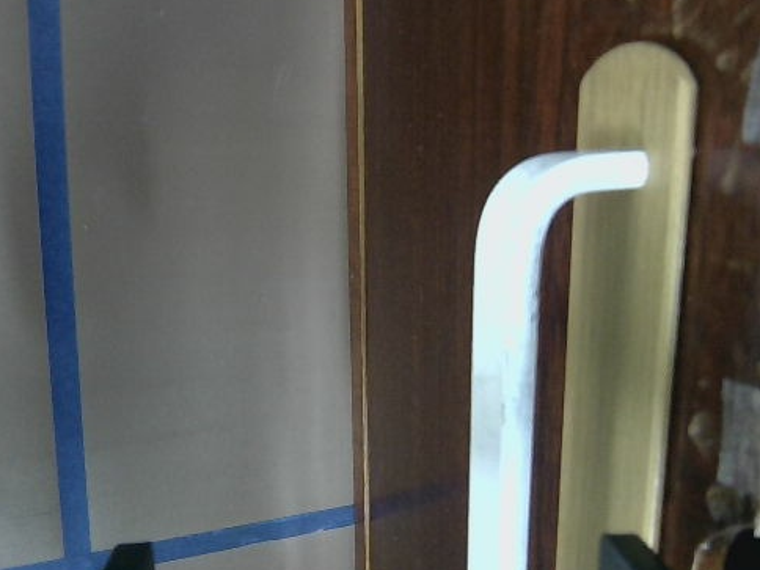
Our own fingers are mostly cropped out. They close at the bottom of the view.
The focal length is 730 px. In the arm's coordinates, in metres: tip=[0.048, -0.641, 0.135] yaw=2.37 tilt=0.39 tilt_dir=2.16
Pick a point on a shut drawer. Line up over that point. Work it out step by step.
Shut drawer: pixel (437, 306)
Going straight down, the gripper lands at: (217, 378)
Error right in the picture ≈ 0.058 m
Error up in the picture ≈ 0.037 m
Picture right, in the arm's axes = (cos(yaw), sin(yaw)) = (cos(2.37), sin(2.37)) = (-0.717, 0.697)
Picture up, in the arm's axes = (-sin(yaw), cos(yaw)) = (-0.697, -0.717)
Move = error right × picture right + error up × picture up = 0.058 × (-0.717, 0.697) + 0.037 × (-0.697, -0.717) = (-0.067, 0.014) m
Target = tip + move = (0.048, -0.641) + (-0.067, 0.014) = (-0.019, -0.627) m
Length of the move = √((-0.067)² + 0.014²) = 0.068 m
Lined up before the move (within 0.02 m)? 0.068 ≥ 0.02, so no
